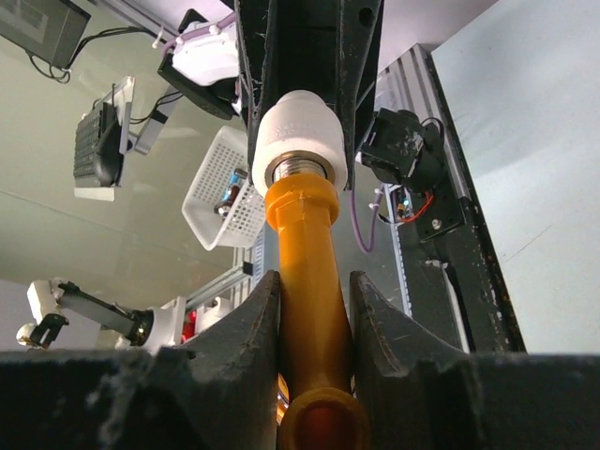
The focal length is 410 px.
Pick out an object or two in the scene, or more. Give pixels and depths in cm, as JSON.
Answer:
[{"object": "fitting", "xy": [298, 136], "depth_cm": 16.5}]

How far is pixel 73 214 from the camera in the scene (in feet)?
4.94

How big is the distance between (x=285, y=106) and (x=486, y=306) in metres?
0.41

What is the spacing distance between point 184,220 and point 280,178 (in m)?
1.50

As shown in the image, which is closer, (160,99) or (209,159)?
(160,99)

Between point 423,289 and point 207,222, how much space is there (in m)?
0.65

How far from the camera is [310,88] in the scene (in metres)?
0.22

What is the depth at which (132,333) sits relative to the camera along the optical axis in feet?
3.26

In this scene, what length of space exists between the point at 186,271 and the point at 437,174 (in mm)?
1489

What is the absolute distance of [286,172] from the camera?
165 mm

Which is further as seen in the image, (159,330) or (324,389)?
(159,330)

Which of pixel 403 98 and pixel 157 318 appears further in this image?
pixel 157 318

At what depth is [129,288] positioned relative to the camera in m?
1.93

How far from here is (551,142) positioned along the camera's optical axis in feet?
1.61

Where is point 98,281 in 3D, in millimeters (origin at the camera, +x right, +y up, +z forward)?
(-911, -258, 1869)

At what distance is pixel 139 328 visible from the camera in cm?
99.7

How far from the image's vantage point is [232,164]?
3.670 feet

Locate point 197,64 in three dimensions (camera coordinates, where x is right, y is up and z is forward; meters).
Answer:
(-0.124, 0.195, 0.495)
